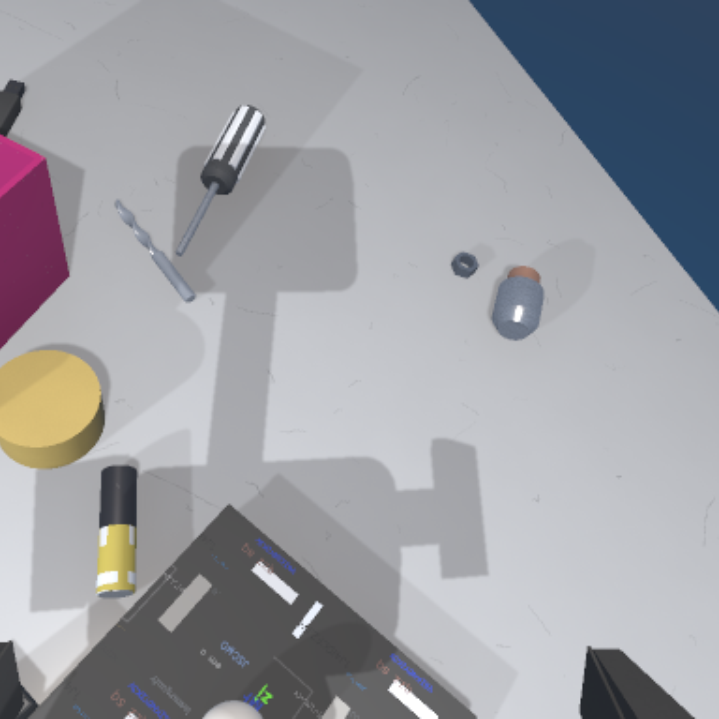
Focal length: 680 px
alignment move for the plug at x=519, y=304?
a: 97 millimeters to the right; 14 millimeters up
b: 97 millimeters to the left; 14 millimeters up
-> a
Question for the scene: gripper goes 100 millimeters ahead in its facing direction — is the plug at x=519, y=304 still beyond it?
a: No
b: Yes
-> b
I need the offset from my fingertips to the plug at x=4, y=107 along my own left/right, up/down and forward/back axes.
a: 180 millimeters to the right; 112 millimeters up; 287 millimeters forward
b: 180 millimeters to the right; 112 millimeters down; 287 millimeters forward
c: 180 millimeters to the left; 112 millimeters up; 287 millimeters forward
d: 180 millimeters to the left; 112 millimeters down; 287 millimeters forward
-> c
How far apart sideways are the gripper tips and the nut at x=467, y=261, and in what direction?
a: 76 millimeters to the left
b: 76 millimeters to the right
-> b
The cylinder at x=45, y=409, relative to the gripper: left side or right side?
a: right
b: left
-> b
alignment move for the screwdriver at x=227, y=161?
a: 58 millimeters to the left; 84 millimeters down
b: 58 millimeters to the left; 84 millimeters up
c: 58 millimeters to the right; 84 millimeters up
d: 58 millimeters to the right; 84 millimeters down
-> b
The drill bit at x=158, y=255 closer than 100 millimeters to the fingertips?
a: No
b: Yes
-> a
